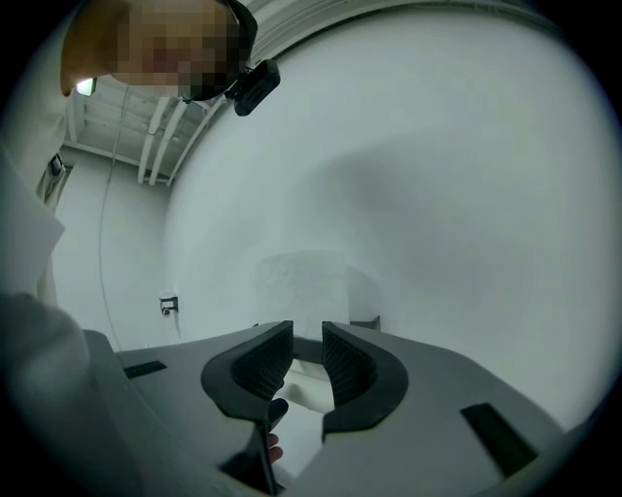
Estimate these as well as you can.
Question: Of the spot at pixel 386,308 and the spot at pixel 232,127, which one is farther from the camera?
1: the spot at pixel 386,308 2: the spot at pixel 232,127
Answer: 2

Question: what is distance of the spot at pixel 426,238 to the camera
1: 12.8 inches 2: 6.8 inches
Answer: 2

Question: Find which of the spot at pixel 356,307 and the spot at pixel 190,324 lies farther from the camera.
1: the spot at pixel 356,307 2: the spot at pixel 190,324
Answer: 2

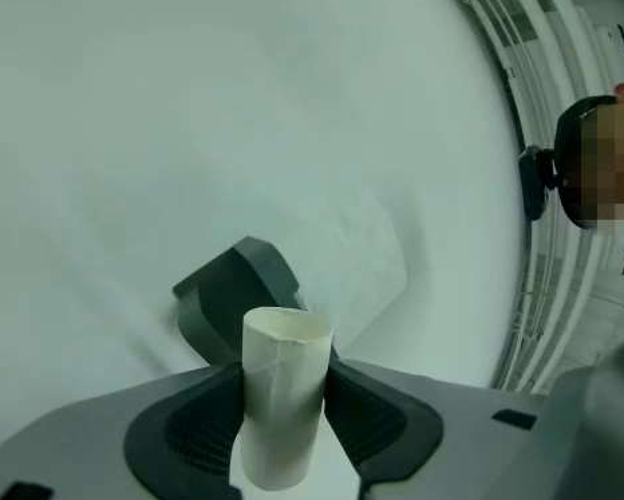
Question: Of the spot at pixel 447,321 and the empty cardboard tube at pixel 284,384, which one is farther from the camera?
1: the empty cardboard tube at pixel 284,384 2: the spot at pixel 447,321
Answer: 2

Question: what is distance of the spot at pixel 366,433 to the camera
1: 4.5 inches 2: 2.3 inches 3: 1.2 inches 4: 0.6 inches
Answer: 2

Question: Find which of the spot at pixel 430,208 and the spot at pixel 247,426 lies farther from the camera.
1: the spot at pixel 247,426 2: the spot at pixel 430,208
Answer: 2

